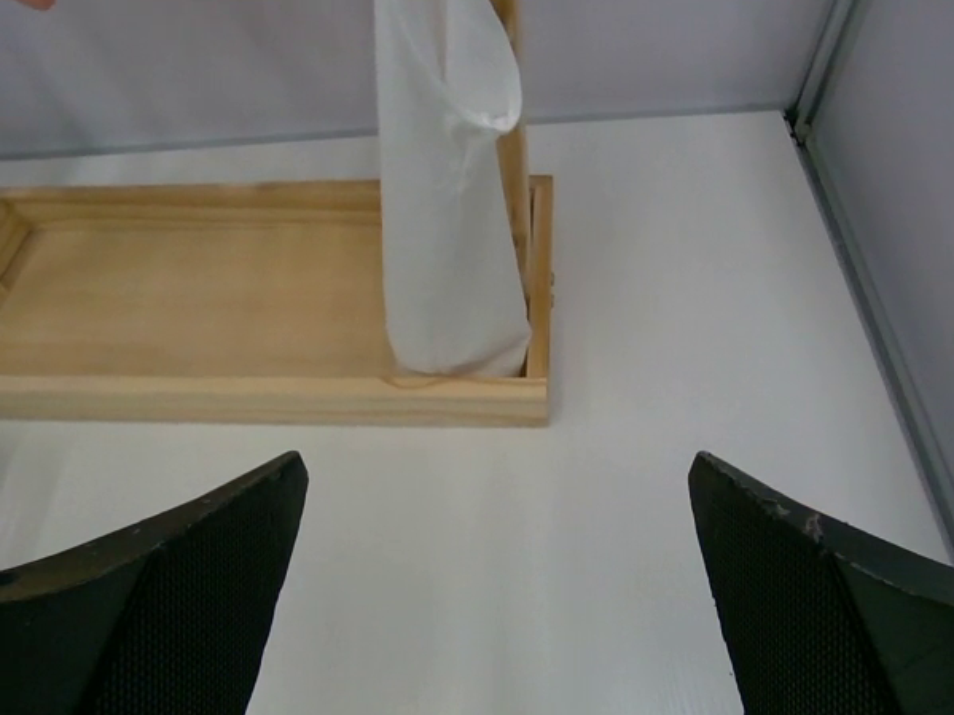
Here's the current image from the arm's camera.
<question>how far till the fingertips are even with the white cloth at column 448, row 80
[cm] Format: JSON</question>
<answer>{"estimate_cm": 16.0}</answer>
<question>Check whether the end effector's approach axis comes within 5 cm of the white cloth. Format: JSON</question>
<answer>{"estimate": true}</answer>
